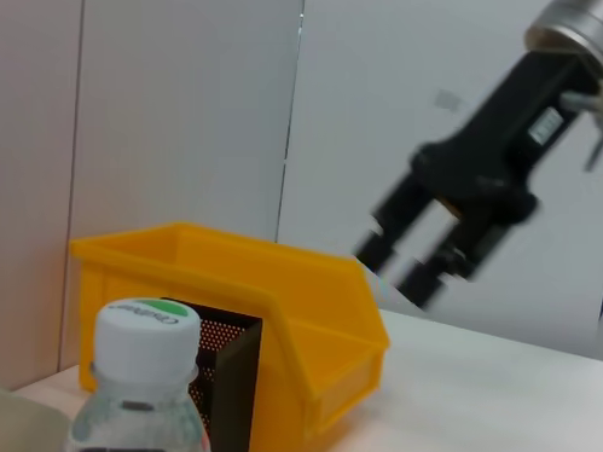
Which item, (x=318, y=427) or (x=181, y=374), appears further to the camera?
(x=318, y=427)

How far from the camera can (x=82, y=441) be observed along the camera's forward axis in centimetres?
22.2

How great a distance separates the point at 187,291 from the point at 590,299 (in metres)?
0.532

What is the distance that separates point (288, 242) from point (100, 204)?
1.274ft

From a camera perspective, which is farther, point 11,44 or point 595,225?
point 595,225

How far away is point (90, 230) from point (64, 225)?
0.106 feet

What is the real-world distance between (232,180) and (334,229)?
0.176m

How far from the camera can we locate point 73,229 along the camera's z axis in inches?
23.54

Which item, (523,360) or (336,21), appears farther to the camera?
(336,21)

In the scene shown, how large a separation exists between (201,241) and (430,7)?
16.75 inches

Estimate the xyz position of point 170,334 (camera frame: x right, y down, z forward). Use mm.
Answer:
(-38, 32, 217)

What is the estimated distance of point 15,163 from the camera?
0.527 metres

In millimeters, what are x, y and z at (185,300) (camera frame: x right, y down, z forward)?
(-81, 52, 517)

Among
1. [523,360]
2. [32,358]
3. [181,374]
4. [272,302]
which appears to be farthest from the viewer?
[523,360]

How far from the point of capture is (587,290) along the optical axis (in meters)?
0.852

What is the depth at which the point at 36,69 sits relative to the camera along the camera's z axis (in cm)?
53.1

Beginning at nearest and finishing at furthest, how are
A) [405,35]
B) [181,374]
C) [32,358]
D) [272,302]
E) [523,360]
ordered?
1. [181,374]
2. [272,302]
3. [32,358]
4. [523,360]
5. [405,35]

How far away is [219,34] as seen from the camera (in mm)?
755

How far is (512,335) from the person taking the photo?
2.916ft

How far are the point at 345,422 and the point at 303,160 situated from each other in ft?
1.461

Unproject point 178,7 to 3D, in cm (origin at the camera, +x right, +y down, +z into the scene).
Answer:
(-11.4, -20.3, 68.0)

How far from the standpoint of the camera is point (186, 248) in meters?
0.665

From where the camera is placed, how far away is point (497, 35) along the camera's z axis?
85.2cm
